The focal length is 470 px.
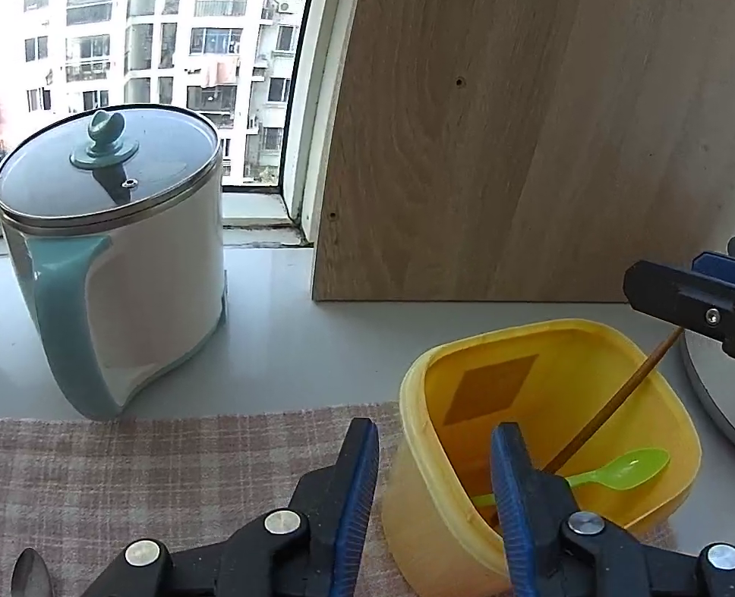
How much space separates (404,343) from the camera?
0.402 m

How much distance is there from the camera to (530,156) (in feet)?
1.226

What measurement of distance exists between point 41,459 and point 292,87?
377 millimetres

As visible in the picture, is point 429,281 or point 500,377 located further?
point 429,281

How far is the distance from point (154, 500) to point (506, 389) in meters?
0.230

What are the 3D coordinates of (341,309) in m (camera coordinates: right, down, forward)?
(-0.023, 0.009, 0.419)

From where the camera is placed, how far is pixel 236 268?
17.09 inches

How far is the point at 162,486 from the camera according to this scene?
0.266m

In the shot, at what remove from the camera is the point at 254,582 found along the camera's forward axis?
0.208ft

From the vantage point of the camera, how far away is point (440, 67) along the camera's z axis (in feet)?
1.040

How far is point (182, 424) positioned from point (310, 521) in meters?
0.256

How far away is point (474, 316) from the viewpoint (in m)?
0.443

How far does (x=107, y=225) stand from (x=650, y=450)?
31.6 cm

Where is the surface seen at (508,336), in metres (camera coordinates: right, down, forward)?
(0.069, 0.019, 0.223)

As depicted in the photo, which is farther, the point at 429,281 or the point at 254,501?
the point at 429,281

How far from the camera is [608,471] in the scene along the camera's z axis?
0.217 metres

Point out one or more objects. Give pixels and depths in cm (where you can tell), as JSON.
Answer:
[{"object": "wooden chopstick", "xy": [626, 386], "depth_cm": 21.0}, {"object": "green plastic spoon", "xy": [620, 470], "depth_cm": 21.3}, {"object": "wooden board", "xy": [544, 139], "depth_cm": 36.6}, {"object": "yellow plastic tub", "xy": [672, 403], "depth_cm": 20.3}, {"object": "metal spoon", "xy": [30, 592]}]

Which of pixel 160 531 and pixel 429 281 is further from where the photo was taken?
pixel 429 281
